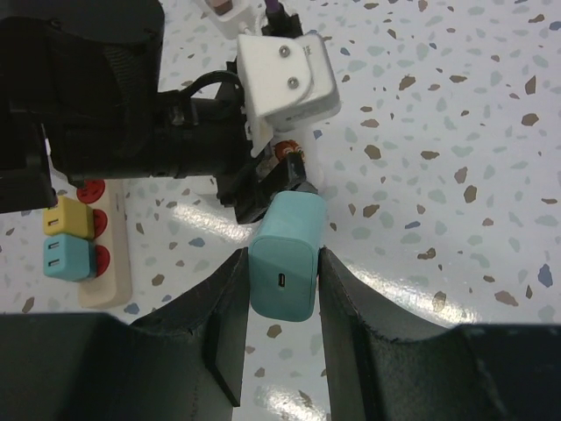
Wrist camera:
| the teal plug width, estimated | 27mm |
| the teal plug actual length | 56mm |
